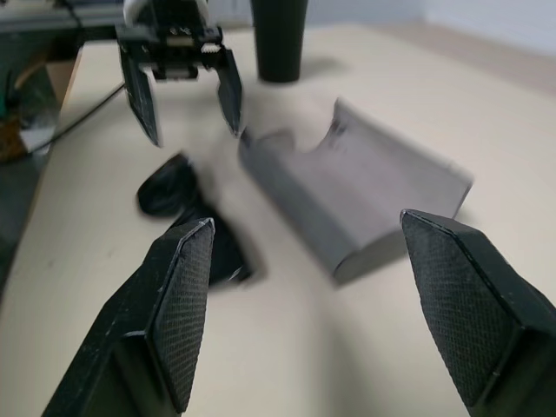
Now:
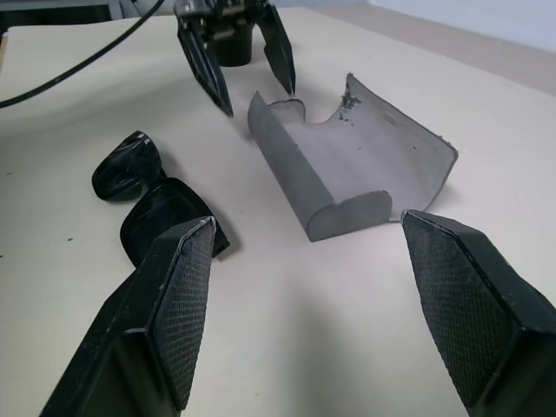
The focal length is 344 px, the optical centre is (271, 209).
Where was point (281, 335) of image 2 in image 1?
[298, 371]
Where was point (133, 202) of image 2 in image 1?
[169, 223]
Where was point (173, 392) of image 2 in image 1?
on the gripper
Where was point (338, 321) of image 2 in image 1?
[357, 361]
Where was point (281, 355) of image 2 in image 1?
[296, 392]
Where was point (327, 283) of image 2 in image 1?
[349, 320]
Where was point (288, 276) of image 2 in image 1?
[311, 309]
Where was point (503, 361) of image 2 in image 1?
on the gripper
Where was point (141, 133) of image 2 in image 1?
[183, 154]
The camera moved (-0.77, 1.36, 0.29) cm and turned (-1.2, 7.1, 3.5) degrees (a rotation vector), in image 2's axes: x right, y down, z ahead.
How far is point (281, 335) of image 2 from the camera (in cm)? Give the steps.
In image 1: (298, 371)
Lens distortion: small
Corrected for the turn = (298, 371) rotated by (1.2, -7.1, -3.5) degrees = (265, 361)
Disparity in y = 361 - 335 = 26 px
Pixels from centre = 361 - 209 = 152 px
Depth = (focal length * move down - pixels from centre * move ahead) / disparity = (344 * 1.36 - 152 * 0.29) / 26 = (467.84 - 44.08) / 26 = 423.76 / 26 = 16.3 cm
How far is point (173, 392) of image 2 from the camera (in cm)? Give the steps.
In image 1: it moves with the camera, so can't triangulate
Depth by eye ~ 6.6 cm
